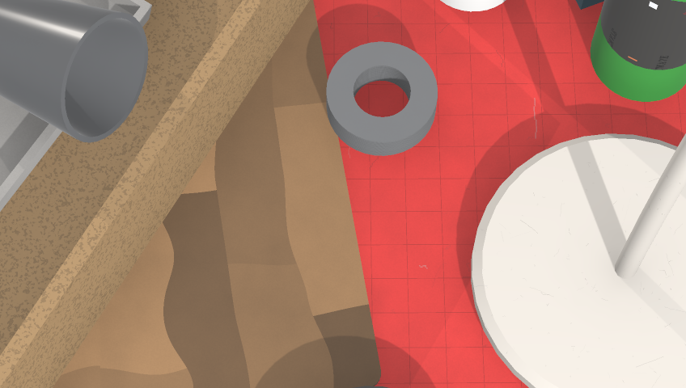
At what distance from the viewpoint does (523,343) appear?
829mm

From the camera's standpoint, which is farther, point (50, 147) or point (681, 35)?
point (50, 147)

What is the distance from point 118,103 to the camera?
0.829m

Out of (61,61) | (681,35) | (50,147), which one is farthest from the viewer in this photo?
(50,147)

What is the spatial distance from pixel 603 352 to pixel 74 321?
0.274 metres

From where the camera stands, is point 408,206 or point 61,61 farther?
point 408,206

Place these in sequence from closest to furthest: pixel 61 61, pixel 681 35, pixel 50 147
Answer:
pixel 61 61 → pixel 681 35 → pixel 50 147

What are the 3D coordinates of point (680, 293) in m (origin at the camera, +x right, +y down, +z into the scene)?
(0.179, 0.052, 0.840)

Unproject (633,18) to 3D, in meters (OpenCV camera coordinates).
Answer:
(0.152, -0.092, 0.830)

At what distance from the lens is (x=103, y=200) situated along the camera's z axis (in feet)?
2.871

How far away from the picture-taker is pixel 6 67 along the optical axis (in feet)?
2.601

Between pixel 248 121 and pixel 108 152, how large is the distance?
80mm

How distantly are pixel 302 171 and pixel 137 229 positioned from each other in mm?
103

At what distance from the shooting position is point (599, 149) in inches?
34.30

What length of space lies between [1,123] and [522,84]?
0.292m

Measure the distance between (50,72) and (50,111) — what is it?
0.070 ft

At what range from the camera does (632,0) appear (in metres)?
0.818

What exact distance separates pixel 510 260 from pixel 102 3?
0.882 ft

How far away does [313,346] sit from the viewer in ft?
2.770

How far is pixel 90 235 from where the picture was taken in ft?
2.592

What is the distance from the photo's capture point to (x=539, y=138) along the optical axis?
893 mm

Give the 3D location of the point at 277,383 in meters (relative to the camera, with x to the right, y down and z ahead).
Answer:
(-0.034, 0.100, 0.836)
